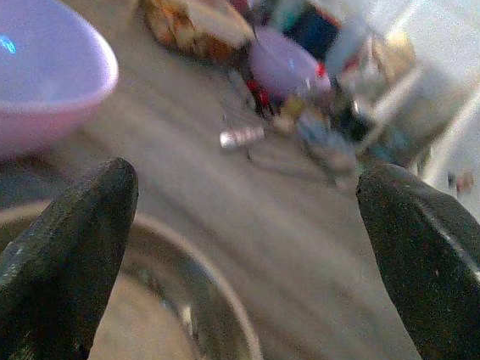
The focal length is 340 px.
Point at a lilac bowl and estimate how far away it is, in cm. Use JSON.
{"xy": [281, 64], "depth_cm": 44.6}
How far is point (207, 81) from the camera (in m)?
0.395
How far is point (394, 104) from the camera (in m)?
0.510
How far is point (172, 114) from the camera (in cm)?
30.7
